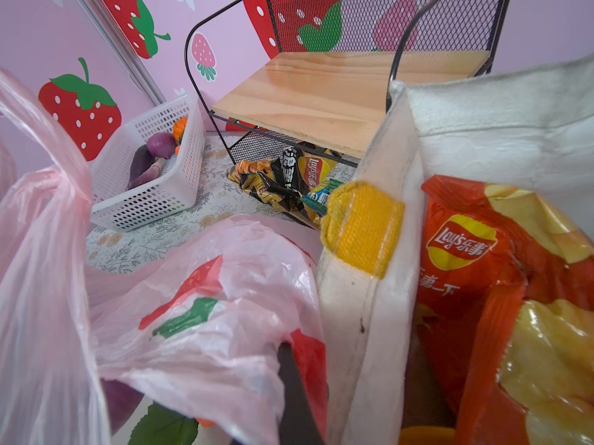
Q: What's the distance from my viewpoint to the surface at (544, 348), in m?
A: roughly 0.120 m
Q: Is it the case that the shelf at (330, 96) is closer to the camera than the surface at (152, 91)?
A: yes
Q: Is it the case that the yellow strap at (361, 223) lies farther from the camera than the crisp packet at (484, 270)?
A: no
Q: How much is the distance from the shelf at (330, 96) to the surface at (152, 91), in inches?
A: roughly 25.8 in
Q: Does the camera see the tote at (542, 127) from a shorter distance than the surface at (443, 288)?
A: yes
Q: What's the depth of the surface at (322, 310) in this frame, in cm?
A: roughly 9.7 cm
